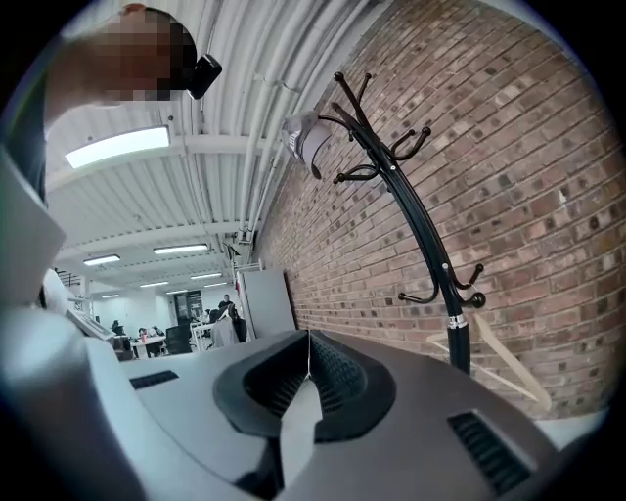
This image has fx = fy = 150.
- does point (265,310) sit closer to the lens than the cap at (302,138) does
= no
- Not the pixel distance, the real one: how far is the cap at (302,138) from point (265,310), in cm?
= 169.0
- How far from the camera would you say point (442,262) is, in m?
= 0.253
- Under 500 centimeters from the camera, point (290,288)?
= yes
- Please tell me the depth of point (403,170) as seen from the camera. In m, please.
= 0.556
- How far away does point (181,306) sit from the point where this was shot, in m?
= 3.338
